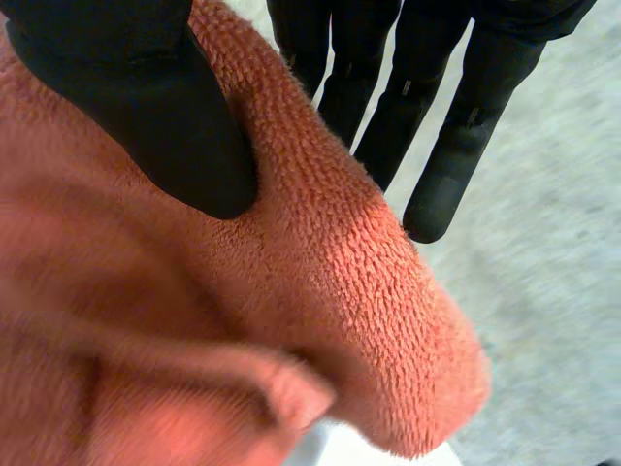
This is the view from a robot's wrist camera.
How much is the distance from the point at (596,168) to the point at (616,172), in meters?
0.019 m
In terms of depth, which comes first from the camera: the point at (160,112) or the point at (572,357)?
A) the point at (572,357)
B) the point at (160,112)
B
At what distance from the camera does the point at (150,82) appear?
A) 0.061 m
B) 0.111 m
A
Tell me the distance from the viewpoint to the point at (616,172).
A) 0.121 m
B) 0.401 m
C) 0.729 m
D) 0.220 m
B
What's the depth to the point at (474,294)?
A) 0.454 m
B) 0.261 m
A
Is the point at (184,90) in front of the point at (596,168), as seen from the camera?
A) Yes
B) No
A
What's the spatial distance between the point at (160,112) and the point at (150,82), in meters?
0.005 m
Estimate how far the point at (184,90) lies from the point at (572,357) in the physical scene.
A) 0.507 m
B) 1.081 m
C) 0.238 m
A
